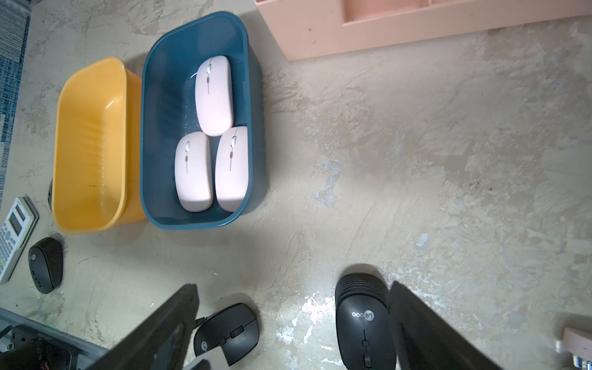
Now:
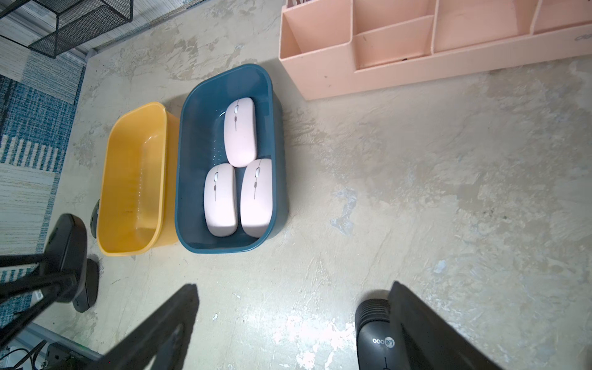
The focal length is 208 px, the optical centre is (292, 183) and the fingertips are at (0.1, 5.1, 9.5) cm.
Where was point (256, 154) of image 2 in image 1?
[233, 121]
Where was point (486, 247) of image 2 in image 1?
[469, 219]
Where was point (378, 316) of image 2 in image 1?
[359, 290]
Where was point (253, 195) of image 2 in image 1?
[229, 167]
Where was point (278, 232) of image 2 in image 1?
[257, 206]
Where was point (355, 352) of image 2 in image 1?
[334, 325]
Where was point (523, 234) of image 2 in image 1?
[506, 206]
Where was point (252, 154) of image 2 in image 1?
[228, 121]
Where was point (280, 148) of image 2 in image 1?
[259, 114]
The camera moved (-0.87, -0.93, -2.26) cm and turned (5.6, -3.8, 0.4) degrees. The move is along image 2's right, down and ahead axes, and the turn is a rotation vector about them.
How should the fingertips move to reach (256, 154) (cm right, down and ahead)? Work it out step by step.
Same point in image 1: (233, 121)
Lens distortion: small, but non-square pixels can throw off triangulation
Estimated depth ≈ 33.4 cm
Right of the camera ≈ -5.7 cm
Down from the camera ≈ -4.4 cm
From the fingertips = (right, down, depth) - fingertips = (-5.7, -4.4, 33.4) - (0.1, 5.1, 9.5) = (-5.8, -9.5, 23.9) cm
Between the fingers? no
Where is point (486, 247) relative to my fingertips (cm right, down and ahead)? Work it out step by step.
Same point in image 1: (469, 219)
Lens distortion: small
Without the rotation = (469, 219) rotated by (-5.6, 3.8, -0.4) degrees = (499, 242)
Parallax in x = 499 - 486 = 13 px
Pixels from centre = 499 - 292 = 207 px
Depth = (focal length · move right - pixels from centre · move ahead) / parallax = (208 · (-0.87) - 207 · (-2.26)) / 13 = (-180.96 - (-467.82)) / 13 = 286.86 / 13 = 22.1 cm
Right of the camera ≈ 20.7 cm
Down from the camera ≈ 6.3 cm
From the fingertips = (right, down, depth) - fingertips = (20.7, 6.3, 22.1) - (0.1, 5.1, 9.5) = (20.6, 1.2, 12.6) cm
Between the fingers? no
